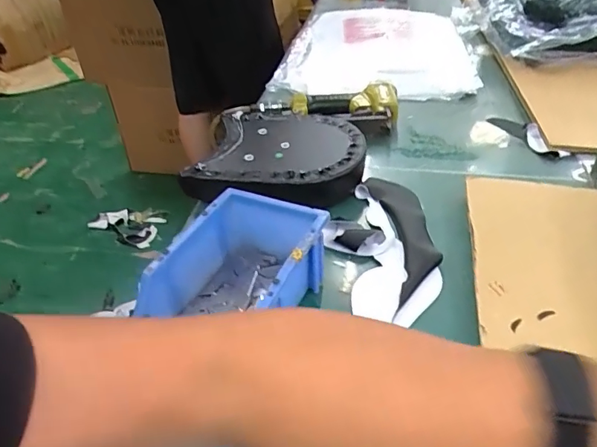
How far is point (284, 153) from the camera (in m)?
0.609
